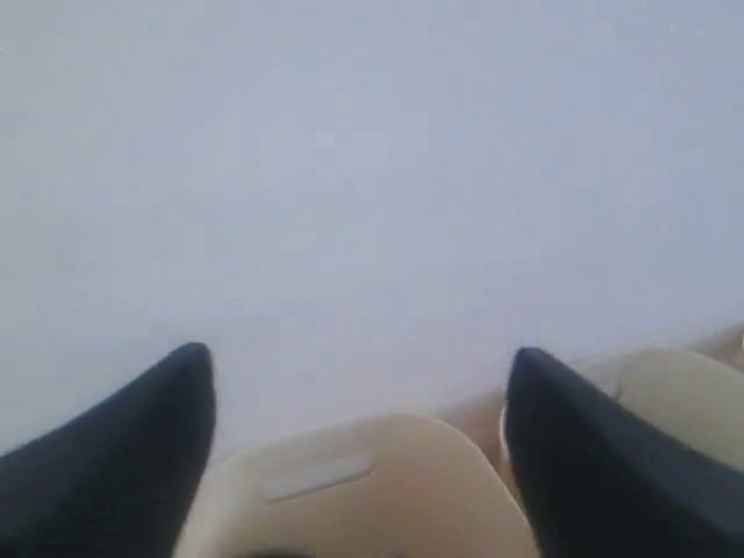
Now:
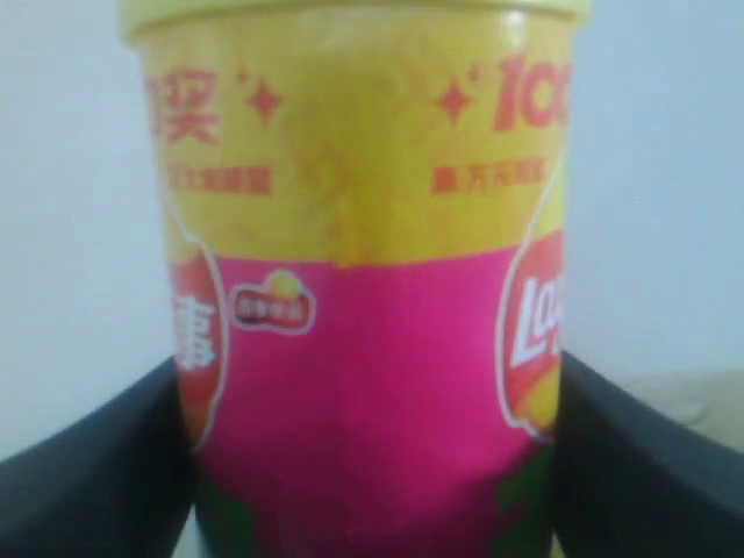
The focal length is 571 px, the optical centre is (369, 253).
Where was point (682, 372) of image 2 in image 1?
[596, 356]
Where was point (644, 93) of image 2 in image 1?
[545, 40]
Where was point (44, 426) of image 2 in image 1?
out of view
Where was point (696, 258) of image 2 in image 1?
[604, 231]
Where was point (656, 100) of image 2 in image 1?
[557, 48]
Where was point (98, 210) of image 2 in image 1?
out of view
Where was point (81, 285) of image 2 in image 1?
out of view
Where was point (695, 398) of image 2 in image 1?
[610, 382]
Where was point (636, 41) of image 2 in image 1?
out of view
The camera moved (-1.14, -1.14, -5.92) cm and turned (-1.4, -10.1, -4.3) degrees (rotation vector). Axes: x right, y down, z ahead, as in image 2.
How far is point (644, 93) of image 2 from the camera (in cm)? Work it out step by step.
Same point in image 1: (545, 40)
Lens distortion: small
Corrected for the turn = (545, 40) rotated by (1.4, 10.1, 4.3) degrees = (683, 26)
Disparity in y = 26 - 93 = -67 px
Pixels from centre = 26 - 253 = -227 px
Depth = (focal length · move down - pixels from centre · move ahead) / disparity = (571 · (-1.14) - (-227) · (-5.92)) / (-67) = (-650.94 - 1343.84) / (-67) = -1994.78 / (-67) = 29.8 cm
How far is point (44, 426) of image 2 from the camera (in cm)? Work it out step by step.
Same point in image 1: out of view, so can't triangulate
Estimated depth ≈ 38.9 cm
